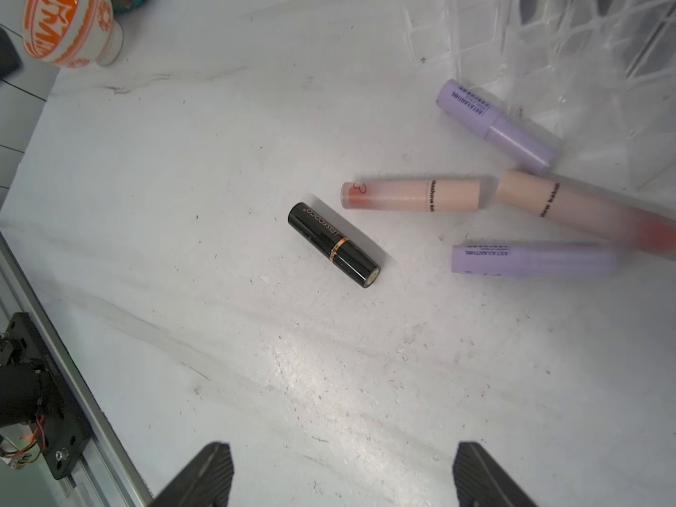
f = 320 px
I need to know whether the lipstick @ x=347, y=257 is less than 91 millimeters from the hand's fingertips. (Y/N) N
